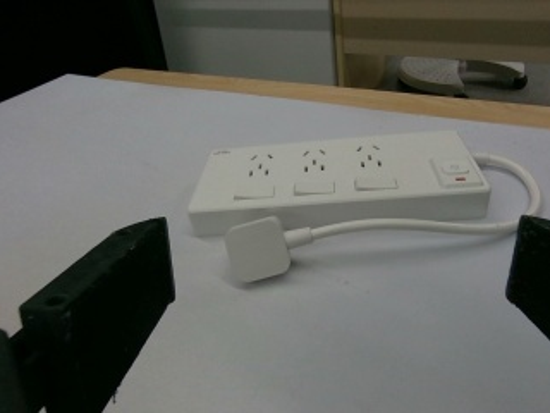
Input: Work out how far pixel <191, 100> is from the camera's viewpoint.
Output: 50 cm.
Input: Please tell me the depth of the plug located at <256, 248> as seen from the camera.
Output: 23 cm.
Input: Distance of pixel <525, 386> from the lens?
Output: 16 cm.
Input: How far is the plug located at <256, 248> to pixel <66, 98>?
Output: 49 cm.
